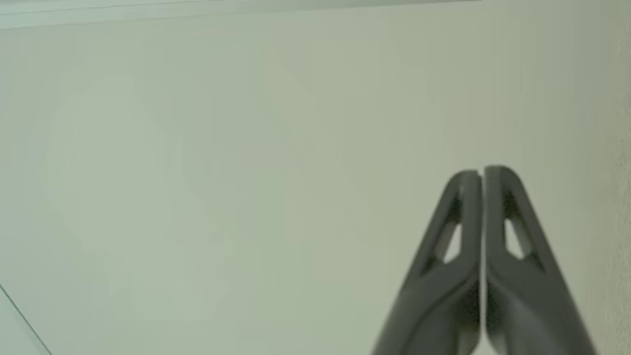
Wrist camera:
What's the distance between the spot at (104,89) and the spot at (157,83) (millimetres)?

approximately 74 mm

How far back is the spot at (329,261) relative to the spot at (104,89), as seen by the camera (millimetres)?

approximately 144 mm

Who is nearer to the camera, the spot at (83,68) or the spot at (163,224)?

the spot at (83,68)

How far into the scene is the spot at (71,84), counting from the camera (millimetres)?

approximately 872 mm

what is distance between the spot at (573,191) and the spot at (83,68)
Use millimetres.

approximately 716 mm

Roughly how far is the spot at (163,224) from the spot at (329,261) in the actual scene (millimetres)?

approximately 267 mm

